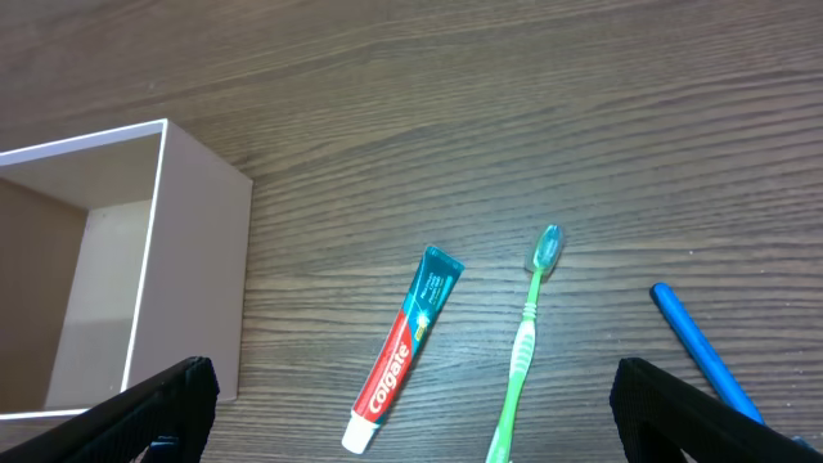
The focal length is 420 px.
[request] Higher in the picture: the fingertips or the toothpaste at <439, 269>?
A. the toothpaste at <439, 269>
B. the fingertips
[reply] A
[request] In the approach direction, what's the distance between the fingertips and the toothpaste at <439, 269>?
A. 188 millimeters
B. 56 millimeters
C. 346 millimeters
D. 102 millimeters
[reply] A
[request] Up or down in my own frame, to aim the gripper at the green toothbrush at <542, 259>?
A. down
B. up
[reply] A
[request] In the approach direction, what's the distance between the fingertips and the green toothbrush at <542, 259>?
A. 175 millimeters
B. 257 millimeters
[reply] A
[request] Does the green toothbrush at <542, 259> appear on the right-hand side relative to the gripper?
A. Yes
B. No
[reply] A
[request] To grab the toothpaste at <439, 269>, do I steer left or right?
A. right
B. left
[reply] A
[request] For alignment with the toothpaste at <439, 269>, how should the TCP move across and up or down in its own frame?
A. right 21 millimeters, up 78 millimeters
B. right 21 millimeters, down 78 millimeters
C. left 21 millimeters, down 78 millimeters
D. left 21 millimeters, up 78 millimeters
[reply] B
